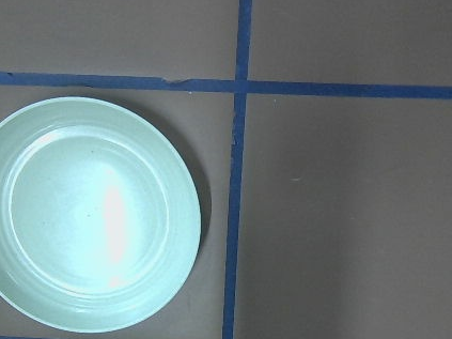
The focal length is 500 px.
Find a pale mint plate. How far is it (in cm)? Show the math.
Pixel: (81, 204)
Edge pixels: (81, 97), (81, 332)
Span in the image = 332 − 97 = 235 px
True span ≈ 19.5 cm
Depth = focal length × true span ÷ span in the image = 500 × 19.5 ÷ 235 = 41.5 cm
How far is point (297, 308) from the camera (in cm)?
44.8
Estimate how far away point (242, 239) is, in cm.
43.3
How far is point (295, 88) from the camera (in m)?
0.399
